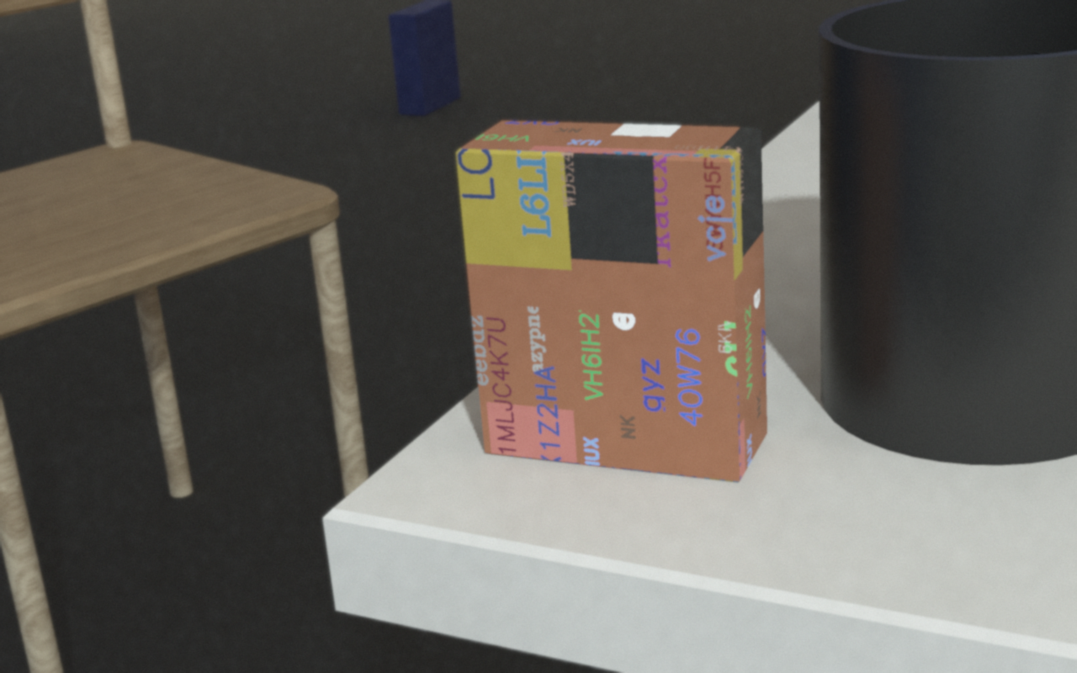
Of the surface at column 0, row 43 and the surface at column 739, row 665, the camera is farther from the surface at column 0, row 43.
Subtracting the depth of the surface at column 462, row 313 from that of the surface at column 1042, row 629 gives -221 centimeters.
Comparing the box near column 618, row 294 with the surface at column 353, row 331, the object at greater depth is the surface at column 353, row 331.
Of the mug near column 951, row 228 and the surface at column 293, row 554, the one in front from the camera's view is the mug near column 951, row 228.
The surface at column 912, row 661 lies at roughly 32 centimeters from the camera.
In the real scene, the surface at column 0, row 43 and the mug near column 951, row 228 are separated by 516 centimeters, point to point.
